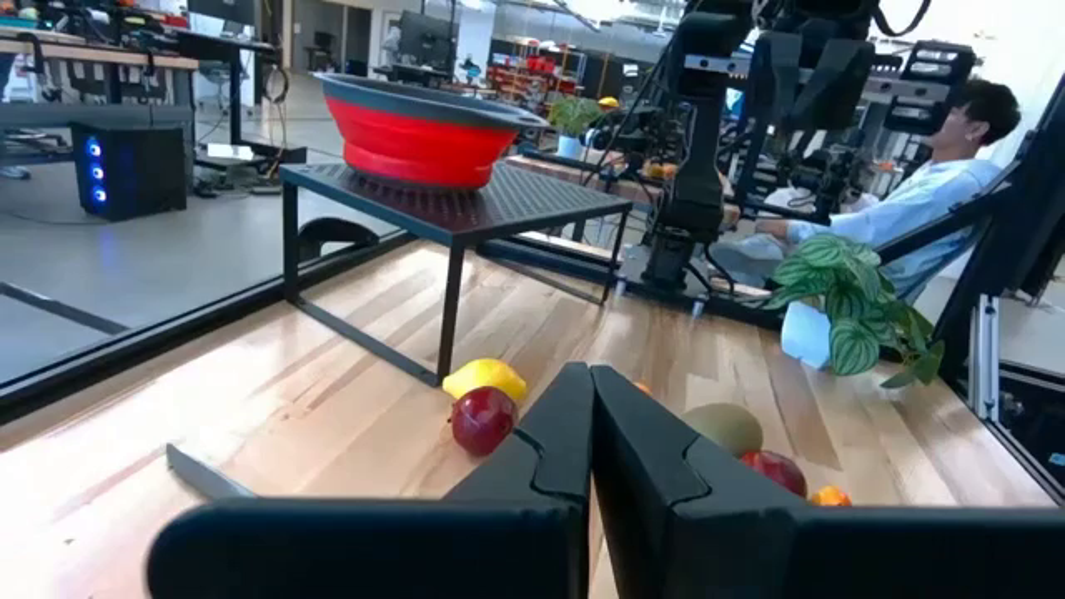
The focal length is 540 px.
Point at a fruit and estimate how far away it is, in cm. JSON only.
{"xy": [483, 410], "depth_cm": 37.6}
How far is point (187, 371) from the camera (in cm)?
41.2
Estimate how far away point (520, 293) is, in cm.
70.4
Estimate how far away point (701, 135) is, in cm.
68.8
